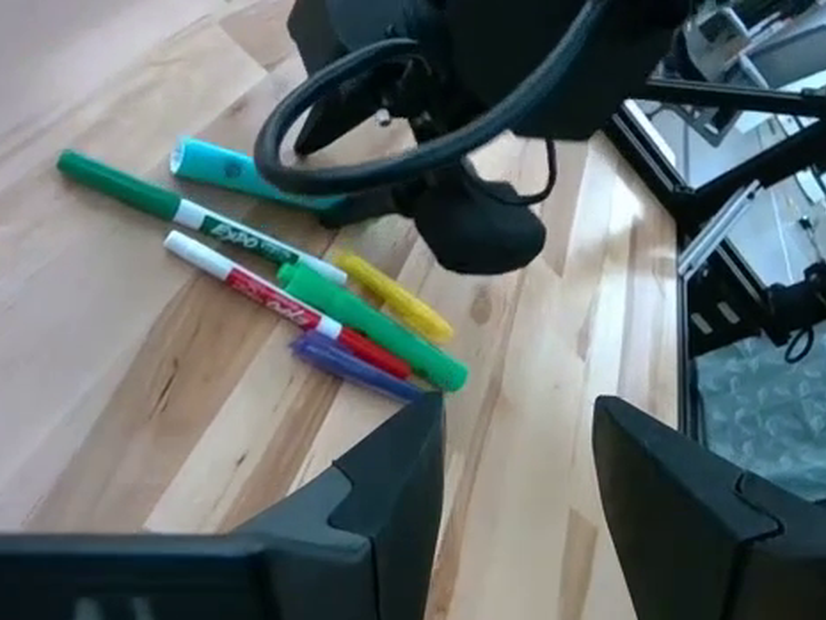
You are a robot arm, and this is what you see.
Q1. Which direction, right or left as seen by the camera, moves the green marker near (160, 203) horizontally farther from the purple marker near (318, 349)?
A1. left

Q2. If a hook dragged the teal marker near (203, 162) horizontally until it lined up with the picture's centre, would it move left or right?
A2. right

Q3. To close the sideways distance to the pink marker near (247, 283), should the arm shift left or right as seen by the wrist camera?
A3. left

